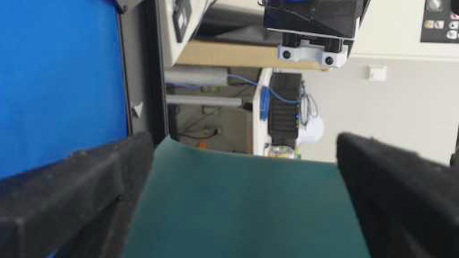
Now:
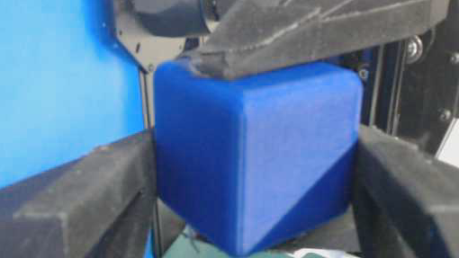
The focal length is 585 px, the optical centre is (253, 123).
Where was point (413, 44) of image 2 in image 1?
out of view
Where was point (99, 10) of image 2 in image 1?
out of view
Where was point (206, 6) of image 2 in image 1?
out of view
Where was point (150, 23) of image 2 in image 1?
out of view
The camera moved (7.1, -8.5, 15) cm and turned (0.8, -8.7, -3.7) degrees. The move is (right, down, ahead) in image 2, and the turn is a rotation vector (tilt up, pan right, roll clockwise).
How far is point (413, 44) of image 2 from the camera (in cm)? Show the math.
Same point in image 1: out of view, so can't triangulate
Depth ≈ 20.3 cm
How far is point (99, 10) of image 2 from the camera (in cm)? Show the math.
Same point in image 1: out of view, so can't triangulate
Depth ≈ 56.1 cm
